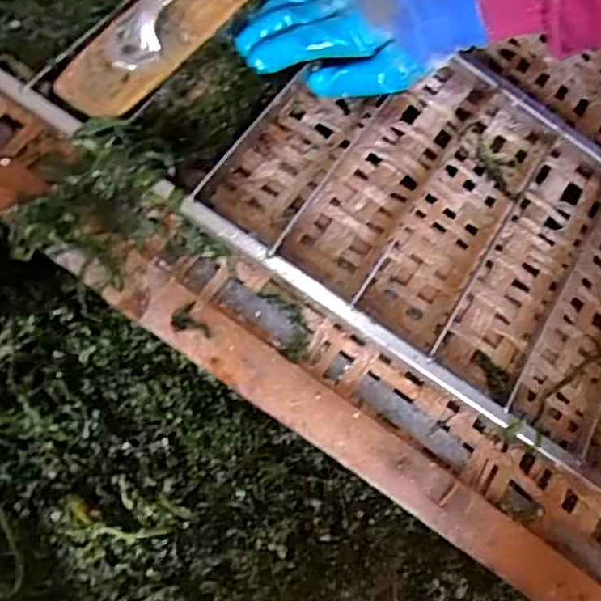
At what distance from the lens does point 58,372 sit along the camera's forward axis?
18.91 inches

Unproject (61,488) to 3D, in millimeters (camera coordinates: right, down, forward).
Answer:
(-169, 136, 474)

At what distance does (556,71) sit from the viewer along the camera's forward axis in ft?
1.623

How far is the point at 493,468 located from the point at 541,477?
0.132 ft

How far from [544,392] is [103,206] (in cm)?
32.9

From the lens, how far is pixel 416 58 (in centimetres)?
43.2

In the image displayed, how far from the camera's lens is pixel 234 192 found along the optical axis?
0.442m

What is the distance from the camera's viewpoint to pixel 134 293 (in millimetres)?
400

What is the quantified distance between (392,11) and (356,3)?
27 mm

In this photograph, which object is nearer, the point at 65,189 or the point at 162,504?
the point at 65,189

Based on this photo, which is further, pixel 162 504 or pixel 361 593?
pixel 162 504

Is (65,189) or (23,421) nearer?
(65,189)

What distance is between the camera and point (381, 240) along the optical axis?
440 mm

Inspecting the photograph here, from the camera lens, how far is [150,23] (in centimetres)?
42.3

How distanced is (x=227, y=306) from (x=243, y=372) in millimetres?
48

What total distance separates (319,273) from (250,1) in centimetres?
21.4

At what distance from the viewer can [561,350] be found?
424mm

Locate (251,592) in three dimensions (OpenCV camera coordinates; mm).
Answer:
(-29, 196, 416)

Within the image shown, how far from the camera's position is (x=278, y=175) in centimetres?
44.9

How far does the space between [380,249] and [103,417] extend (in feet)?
0.808

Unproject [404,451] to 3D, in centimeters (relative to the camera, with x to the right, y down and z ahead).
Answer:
(7.0, 9.9, 38.5)
